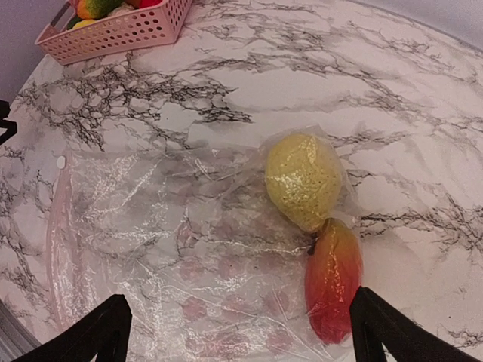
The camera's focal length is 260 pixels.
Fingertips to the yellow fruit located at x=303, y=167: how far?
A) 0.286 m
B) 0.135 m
B
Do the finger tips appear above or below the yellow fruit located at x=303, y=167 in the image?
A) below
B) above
A
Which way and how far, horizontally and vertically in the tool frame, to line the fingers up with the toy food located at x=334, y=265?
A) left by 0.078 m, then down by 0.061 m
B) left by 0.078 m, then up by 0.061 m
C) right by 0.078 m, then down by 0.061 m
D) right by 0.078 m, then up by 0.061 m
C
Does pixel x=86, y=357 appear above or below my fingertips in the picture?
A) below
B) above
A
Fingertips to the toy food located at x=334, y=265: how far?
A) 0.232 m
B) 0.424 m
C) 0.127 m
C
